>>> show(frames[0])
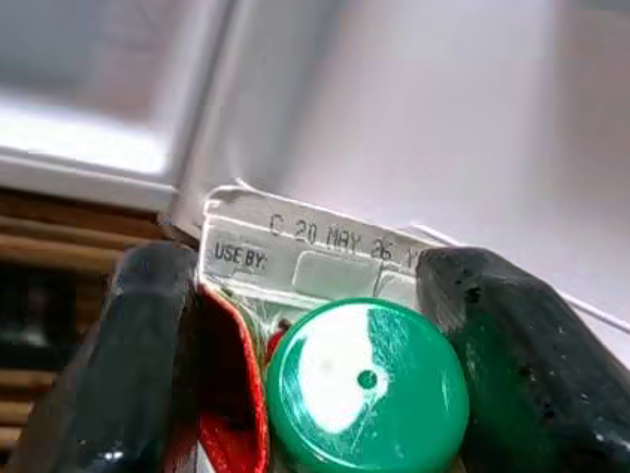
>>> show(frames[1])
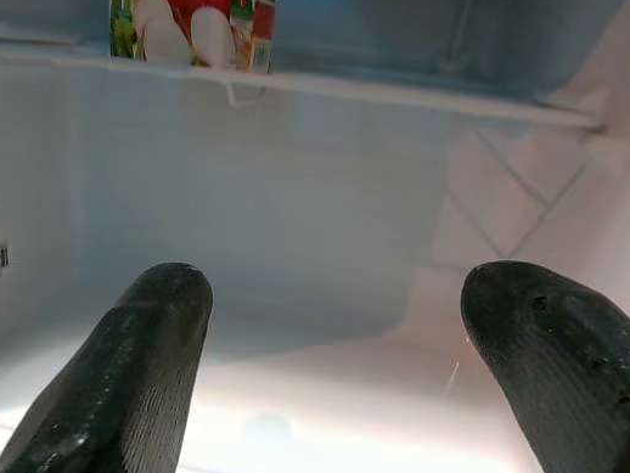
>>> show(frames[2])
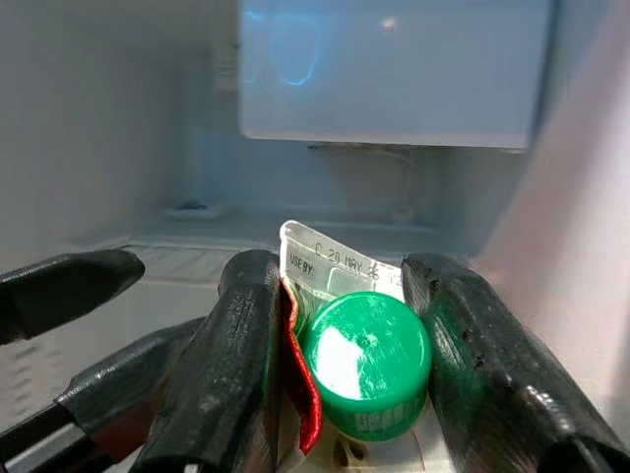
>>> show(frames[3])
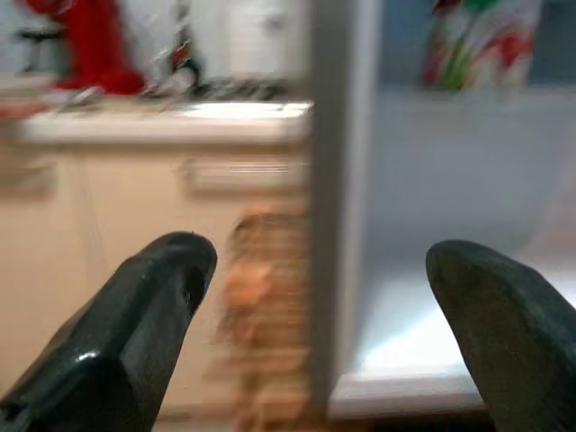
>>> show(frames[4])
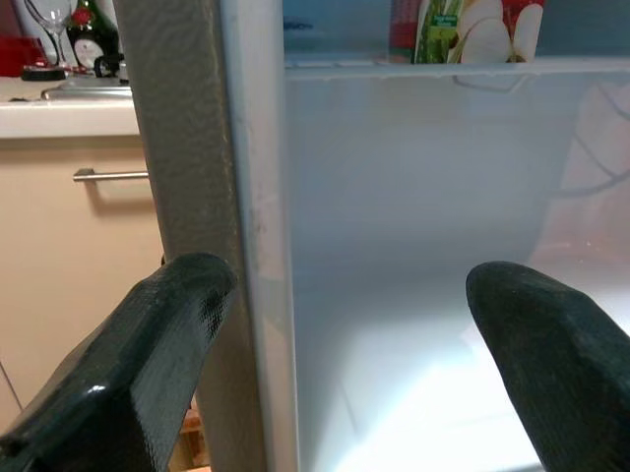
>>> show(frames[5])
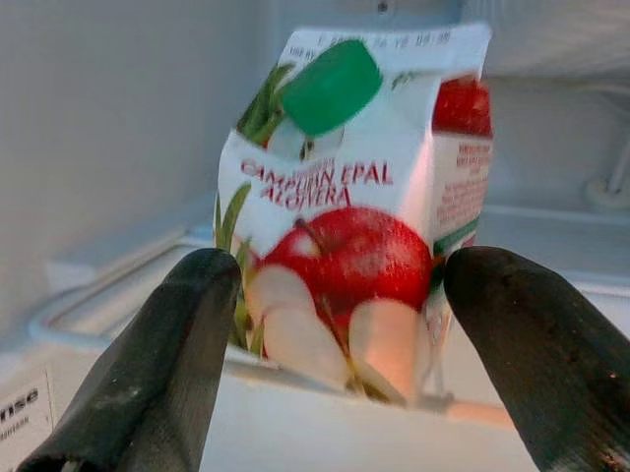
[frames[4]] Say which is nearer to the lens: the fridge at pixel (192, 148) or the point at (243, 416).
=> the fridge at pixel (192, 148)
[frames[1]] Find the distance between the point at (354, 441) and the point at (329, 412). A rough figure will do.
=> 24 mm
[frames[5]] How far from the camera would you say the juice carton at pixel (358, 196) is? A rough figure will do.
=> 95 mm
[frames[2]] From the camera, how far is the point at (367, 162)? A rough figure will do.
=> 442 mm
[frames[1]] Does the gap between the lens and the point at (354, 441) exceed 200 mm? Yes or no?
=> yes
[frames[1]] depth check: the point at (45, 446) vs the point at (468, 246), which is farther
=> the point at (468, 246)
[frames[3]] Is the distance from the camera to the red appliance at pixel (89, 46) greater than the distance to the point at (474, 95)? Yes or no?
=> yes
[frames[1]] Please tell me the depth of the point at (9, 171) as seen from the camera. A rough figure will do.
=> 309 mm
